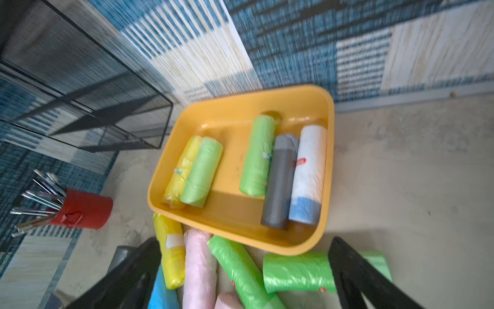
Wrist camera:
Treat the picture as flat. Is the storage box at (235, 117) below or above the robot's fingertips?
Above.
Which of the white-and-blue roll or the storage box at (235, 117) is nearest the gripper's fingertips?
The white-and-blue roll.
